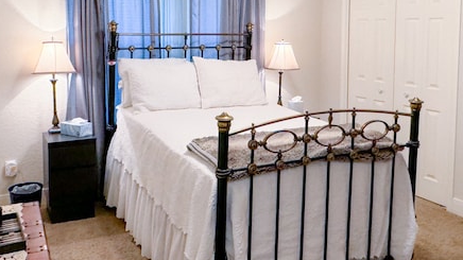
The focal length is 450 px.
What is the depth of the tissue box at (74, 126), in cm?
343.8
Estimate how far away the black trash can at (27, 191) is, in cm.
331.6
